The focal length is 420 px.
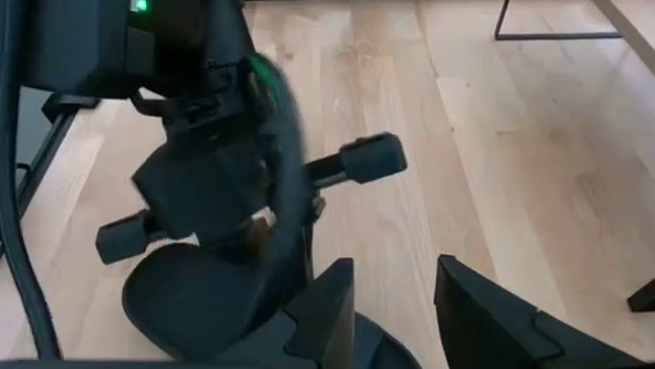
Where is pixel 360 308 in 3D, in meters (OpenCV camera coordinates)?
(0.027, 0.098, 0.324)

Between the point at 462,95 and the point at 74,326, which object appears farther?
the point at 462,95

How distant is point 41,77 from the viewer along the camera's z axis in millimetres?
163

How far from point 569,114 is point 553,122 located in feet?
0.092

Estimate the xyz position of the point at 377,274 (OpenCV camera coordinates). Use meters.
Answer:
(0.042, 0.076, 0.342)

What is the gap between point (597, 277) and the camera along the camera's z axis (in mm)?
330

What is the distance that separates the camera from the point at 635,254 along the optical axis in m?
0.341

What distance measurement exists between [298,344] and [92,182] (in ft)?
1.390

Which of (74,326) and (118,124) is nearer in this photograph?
(74,326)

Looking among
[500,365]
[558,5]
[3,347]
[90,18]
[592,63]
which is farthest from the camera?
[558,5]

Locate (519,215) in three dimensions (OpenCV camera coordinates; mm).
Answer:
(179, 29, 374)

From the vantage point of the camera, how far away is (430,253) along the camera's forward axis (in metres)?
0.353

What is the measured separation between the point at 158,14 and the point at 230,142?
2.30 inches

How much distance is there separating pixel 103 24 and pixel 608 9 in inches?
14.46

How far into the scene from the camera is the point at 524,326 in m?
0.065

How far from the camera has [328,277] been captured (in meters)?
0.090

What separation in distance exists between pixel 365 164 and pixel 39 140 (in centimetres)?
40.8

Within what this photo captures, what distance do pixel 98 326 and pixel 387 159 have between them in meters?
0.264

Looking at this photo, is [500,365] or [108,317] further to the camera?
[108,317]

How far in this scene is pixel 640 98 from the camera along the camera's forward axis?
0.476 metres

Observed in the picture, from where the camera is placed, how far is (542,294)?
323 millimetres

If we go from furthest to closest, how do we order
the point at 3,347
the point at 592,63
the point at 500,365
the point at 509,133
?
the point at 592,63 > the point at 509,133 > the point at 3,347 > the point at 500,365

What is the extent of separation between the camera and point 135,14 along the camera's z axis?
16.2cm
